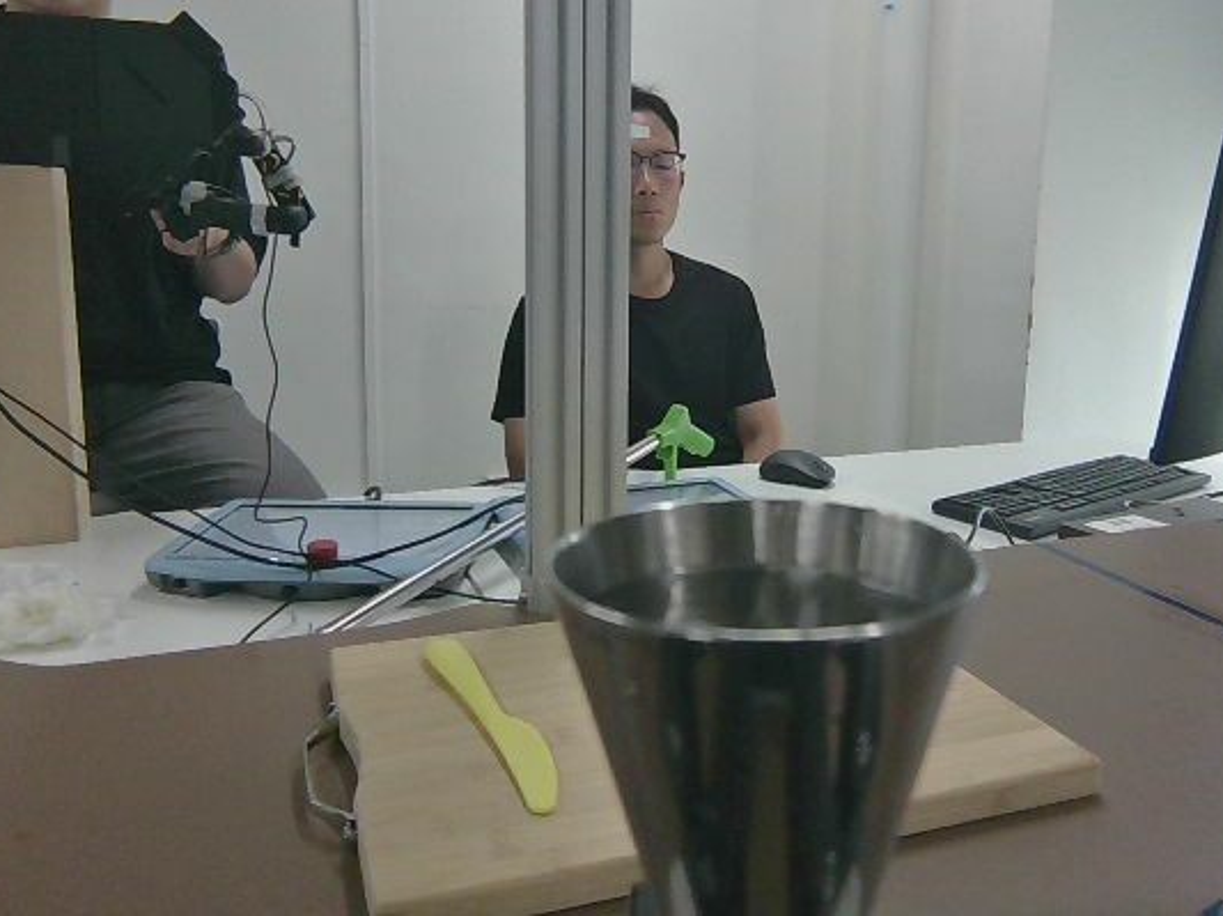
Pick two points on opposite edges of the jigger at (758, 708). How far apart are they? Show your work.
Physical size ≈ 3.6 cm
Opposite edges: (593, 708), (937, 708)
Apparent size = 937 - 593 = 344 px
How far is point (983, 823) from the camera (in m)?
0.474
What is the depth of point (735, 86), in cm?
282.7
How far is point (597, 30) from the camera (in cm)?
64.6
